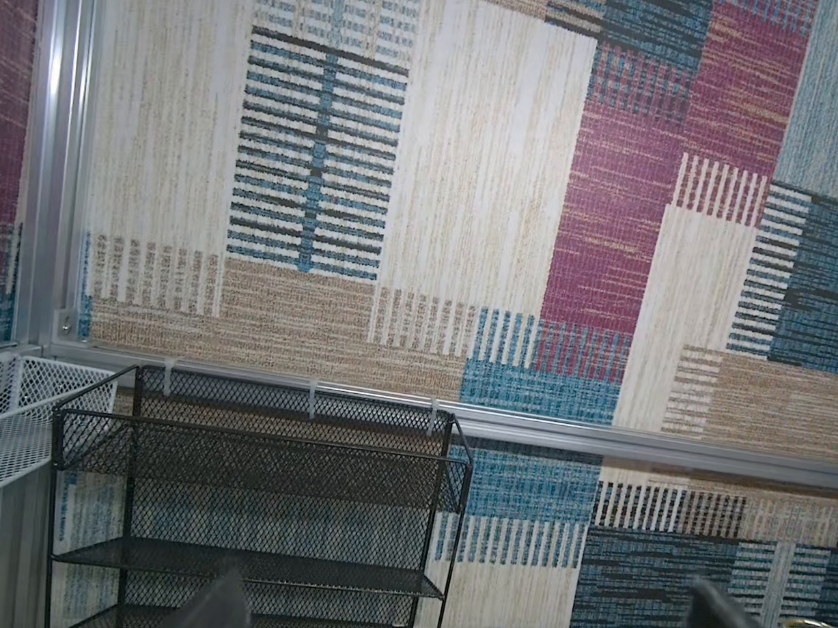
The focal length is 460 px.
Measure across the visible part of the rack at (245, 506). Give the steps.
Physical size ≈ 40.8 cm
Opposite edges: (49, 542), (445, 597)
Apparent size = sqrt((445 - 49)^2 + (597 - 542)^2) = 400 px
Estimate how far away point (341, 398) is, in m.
0.490
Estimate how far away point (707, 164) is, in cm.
57.3
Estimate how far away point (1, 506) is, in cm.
44.6
